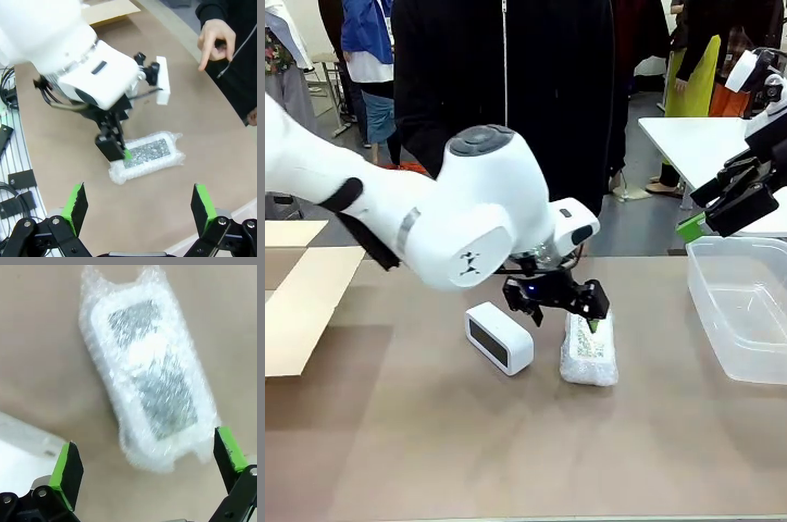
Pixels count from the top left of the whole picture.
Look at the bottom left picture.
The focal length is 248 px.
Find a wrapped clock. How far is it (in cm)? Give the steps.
Location: (146, 383)
Edge pixels: (118, 283), (179, 457)
Size in pixels = sqrt((179 - 118)**2 + (457 - 283)**2) = 184 px
Actual size ~ 15.5 cm
Distance from the camera = focal length * actual size / size in pixels = 248 * 15.5 / 184 = 20.9 cm
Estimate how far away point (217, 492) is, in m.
0.260
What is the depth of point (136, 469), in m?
0.244
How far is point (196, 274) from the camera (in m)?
0.252
